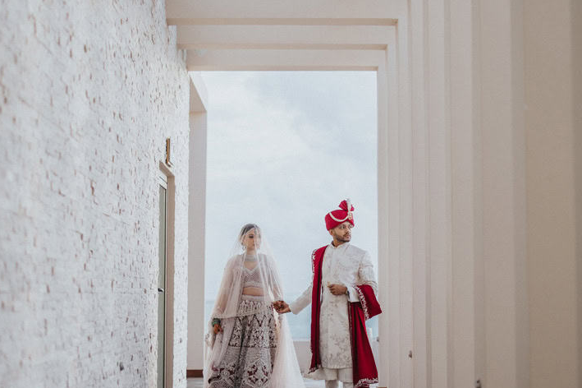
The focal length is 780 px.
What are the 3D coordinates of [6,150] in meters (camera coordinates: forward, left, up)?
(3.06, 1.12, 0.17)

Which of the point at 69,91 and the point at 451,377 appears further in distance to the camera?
the point at 451,377

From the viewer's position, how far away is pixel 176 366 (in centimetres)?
816

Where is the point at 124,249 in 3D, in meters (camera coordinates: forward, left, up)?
(5.39, 1.16, -0.38)

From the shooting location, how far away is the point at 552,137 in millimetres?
3292

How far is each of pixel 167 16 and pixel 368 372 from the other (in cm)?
376

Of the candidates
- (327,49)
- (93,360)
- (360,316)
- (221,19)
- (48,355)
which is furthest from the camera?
(327,49)

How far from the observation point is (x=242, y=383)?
6.67 metres

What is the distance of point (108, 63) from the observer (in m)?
4.87

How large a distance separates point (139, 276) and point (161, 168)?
1722 millimetres

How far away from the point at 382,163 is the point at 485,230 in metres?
4.96

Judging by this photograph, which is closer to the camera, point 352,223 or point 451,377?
point 451,377

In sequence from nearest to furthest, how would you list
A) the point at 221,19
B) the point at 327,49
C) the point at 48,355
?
the point at 48,355
the point at 221,19
the point at 327,49

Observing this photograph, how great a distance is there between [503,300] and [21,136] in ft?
7.51

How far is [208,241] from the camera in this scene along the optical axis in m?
11.1

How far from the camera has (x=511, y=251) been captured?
352 cm

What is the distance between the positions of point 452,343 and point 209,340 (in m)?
2.79

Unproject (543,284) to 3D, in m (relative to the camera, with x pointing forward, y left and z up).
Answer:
(3.32, -1.08, -0.38)

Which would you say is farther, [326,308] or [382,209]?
[382,209]

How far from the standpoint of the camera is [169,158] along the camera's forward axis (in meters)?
7.57

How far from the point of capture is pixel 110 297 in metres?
4.92

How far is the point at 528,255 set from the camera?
11.1 ft

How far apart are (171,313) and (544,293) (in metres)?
5.21
